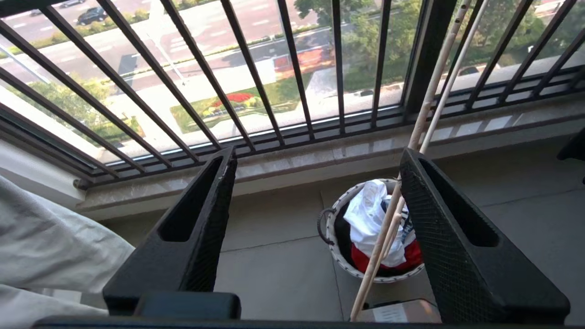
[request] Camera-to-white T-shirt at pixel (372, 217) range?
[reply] That's 95.8 cm.
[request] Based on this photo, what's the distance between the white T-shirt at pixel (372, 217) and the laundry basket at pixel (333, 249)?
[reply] That's roughly 19.2 cm.
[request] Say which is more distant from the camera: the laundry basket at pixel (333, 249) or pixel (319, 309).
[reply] Pixel (319, 309) sits farther back.
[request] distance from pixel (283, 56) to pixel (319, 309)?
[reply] About 101.2 cm apart.
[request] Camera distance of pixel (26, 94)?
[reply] Estimated at 86.1 cm.
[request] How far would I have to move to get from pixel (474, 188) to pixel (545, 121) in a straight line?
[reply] About 36.8 cm.
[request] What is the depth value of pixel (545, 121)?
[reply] 114.8 cm or so.
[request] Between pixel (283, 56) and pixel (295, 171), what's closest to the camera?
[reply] Closer: pixel (283, 56)
